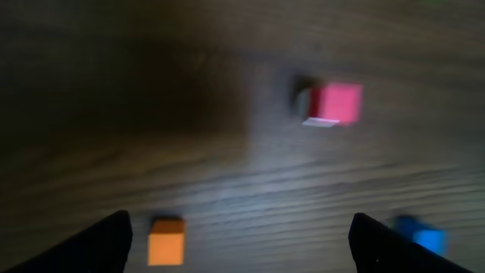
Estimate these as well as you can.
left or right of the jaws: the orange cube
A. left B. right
A
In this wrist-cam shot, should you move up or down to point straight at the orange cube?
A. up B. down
B
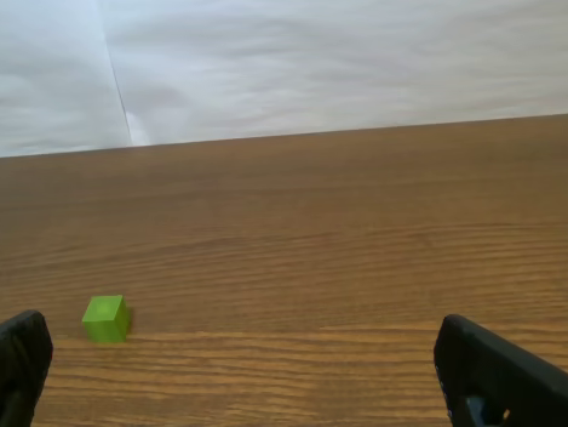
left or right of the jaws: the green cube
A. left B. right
A
